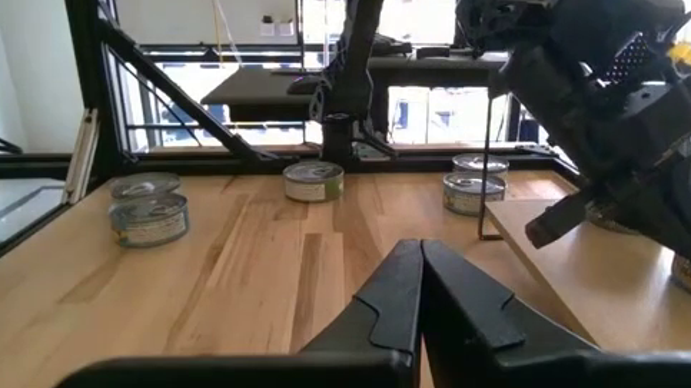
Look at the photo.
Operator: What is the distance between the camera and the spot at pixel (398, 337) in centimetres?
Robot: 6.3 cm
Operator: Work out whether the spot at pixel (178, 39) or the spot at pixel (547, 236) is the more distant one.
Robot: The spot at pixel (178, 39)
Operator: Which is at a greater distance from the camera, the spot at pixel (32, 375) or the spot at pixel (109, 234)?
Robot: The spot at pixel (109, 234)
